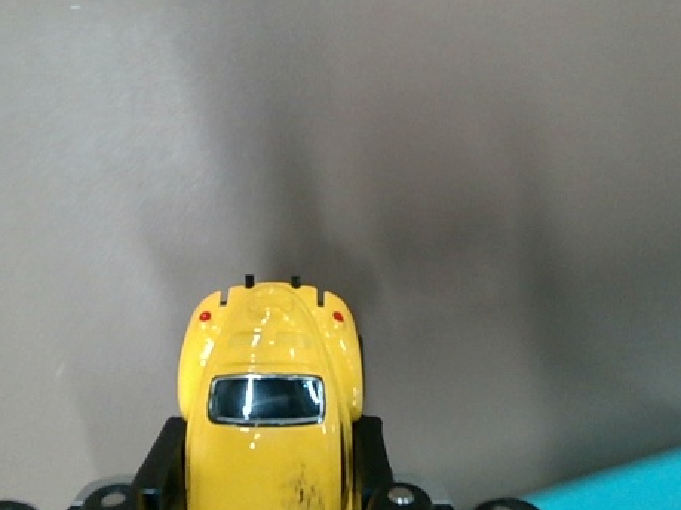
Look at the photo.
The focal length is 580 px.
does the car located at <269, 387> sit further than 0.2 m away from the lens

No

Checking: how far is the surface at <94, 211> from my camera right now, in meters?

0.224

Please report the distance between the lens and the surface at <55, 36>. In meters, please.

0.210

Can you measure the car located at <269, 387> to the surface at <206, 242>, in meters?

0.111

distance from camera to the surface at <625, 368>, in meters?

0.273

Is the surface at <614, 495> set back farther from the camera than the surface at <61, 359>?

Yes

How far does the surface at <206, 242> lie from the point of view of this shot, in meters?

0.233

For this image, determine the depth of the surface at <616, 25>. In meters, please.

0.242

